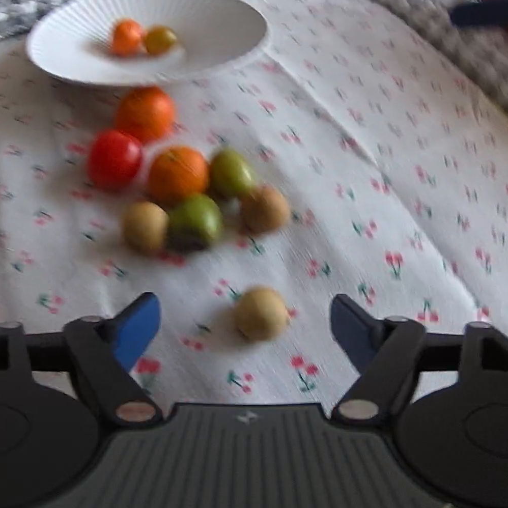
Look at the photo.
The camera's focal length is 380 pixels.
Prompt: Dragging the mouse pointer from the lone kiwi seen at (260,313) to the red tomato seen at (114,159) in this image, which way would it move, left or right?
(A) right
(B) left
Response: (B)

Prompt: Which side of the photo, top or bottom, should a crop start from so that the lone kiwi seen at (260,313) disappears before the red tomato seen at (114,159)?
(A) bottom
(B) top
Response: (A)

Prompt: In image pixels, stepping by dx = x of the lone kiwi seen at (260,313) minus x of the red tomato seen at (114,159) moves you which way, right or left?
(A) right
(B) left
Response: (A)

